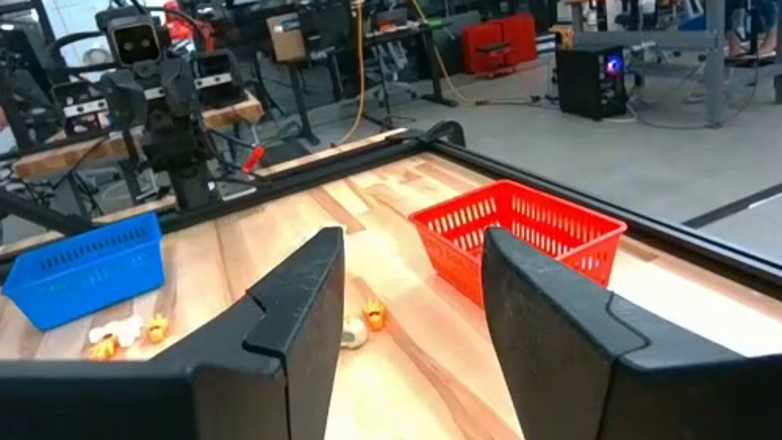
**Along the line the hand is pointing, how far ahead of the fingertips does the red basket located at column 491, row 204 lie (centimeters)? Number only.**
35.6

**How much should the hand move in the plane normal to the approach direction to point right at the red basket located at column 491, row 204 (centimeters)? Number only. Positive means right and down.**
(+10.0, +14.6)

